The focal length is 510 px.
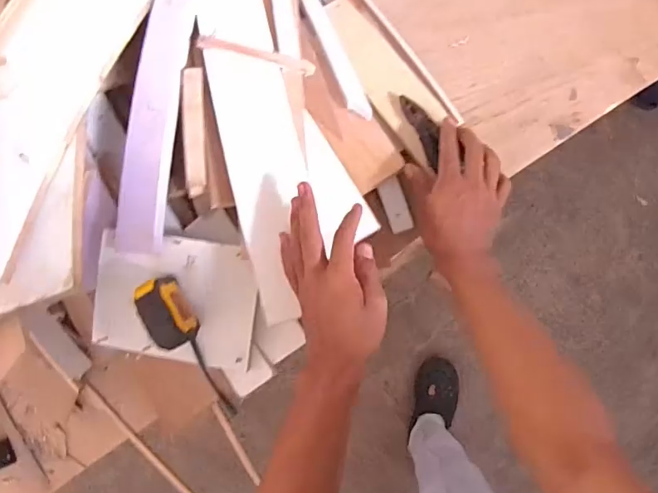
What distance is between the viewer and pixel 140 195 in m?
0.565

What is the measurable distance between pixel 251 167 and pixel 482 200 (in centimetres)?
25.6

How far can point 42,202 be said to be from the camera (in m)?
0.501

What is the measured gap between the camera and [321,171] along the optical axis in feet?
1.903

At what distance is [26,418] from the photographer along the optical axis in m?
0.663

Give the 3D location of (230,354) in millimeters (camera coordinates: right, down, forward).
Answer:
(-117, 126, 586)

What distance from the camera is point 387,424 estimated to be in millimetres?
1291

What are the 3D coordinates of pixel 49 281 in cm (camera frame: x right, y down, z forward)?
(-28.8, 2.9, 46.8)

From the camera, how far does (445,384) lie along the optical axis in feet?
4.073

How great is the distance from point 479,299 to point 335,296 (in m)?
0.159

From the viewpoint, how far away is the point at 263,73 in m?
0.573

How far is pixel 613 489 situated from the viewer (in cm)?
31.1

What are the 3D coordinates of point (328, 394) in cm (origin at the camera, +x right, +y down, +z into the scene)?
(-0.2, 13.1, 44.0)

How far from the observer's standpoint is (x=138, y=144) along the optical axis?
56.8 centimetres
